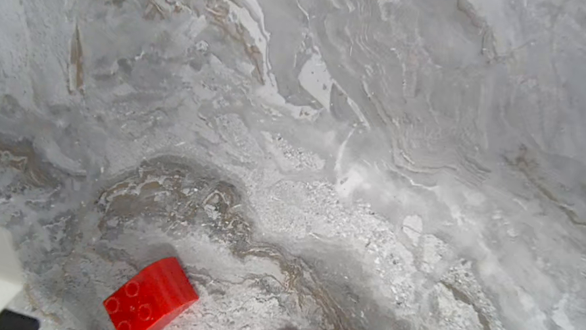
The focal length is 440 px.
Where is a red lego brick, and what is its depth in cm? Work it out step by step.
Pixel: (159, 294)
Edges: (131, 279), (167, 323)
Span in pixels = sqrt((167 - 131)^2 + (323 - 279)^2) = 57 px
Physical span ≈ 3.4 cm
Depth = focal length * physical span / span in pixels = 440 * 3.4 / 57 = 26.2 cm
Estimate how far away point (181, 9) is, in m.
0.320
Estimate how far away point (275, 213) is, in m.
0.282
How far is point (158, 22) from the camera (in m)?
0.322
